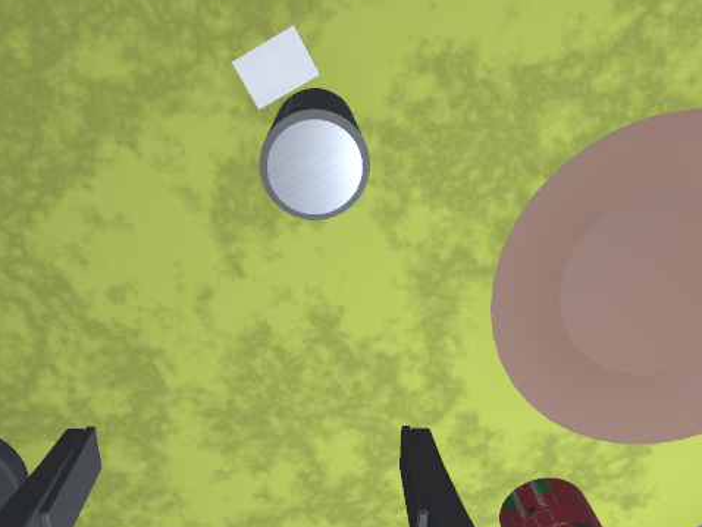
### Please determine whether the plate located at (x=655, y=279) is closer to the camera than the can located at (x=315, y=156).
no

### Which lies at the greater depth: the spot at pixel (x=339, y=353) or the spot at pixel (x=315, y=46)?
the spot at pixel (x=339, y=353)

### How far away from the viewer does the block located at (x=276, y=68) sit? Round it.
0.40 meters

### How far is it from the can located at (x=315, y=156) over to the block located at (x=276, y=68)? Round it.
0.12 meters

